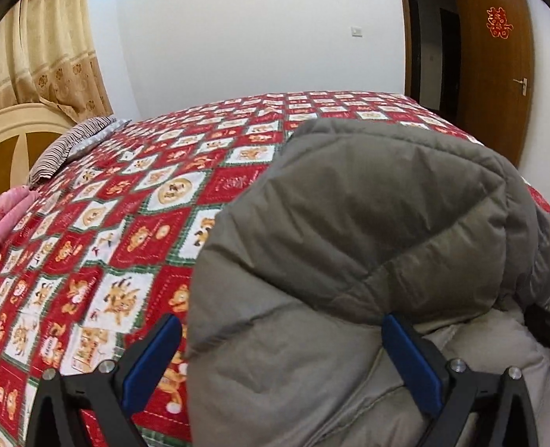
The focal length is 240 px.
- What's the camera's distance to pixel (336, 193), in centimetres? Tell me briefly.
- 9 cm.
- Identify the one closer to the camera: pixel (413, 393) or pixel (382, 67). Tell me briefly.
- Should be pixel (413, 393).
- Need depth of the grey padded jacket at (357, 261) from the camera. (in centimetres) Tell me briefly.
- The camera is 9 cm from the grey padded jacket at (357, 261).
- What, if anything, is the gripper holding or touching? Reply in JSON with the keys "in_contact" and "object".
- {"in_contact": true, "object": "puffy grey fabric item"}
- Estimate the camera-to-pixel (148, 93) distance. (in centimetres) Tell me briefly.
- Roughly 181 cm.
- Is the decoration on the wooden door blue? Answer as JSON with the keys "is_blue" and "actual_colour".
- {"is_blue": false, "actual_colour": "red"}
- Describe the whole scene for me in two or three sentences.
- This is a bedroom with a large bed covered in a red and white patchwork-style spread with teddy bear pictures. A puffy grey fabric item fills much of the foreground, with dark and blue gripper parts at the bottom of the view. Behind the bed are a pale wall, a beige curtain on the left and a brown wooden door on the right.
